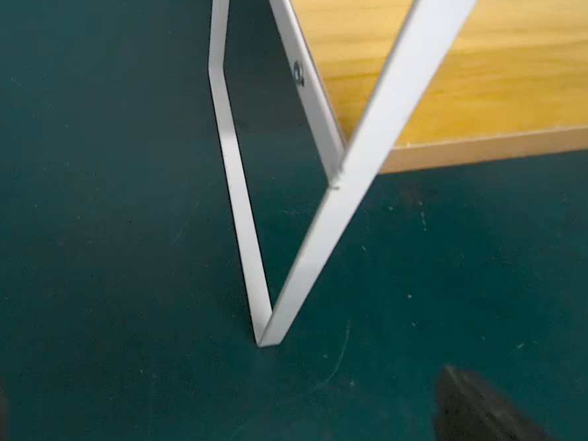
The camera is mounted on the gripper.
point (399,401) camera depth: 25.6cm
point (76,411) vs point (385,246) farther: point (385,246)
depth of point (28,103): 30.0cm
point (253,191) z distance from camera: 29.8cm
point (452,246) depth (from camera): 30.4cm
point (99,63) camera depth: 32.9cm
real distance point (385,246) to point (253,191): 8.9cm
point (99,63) → point (76,411) length: 23.8cm
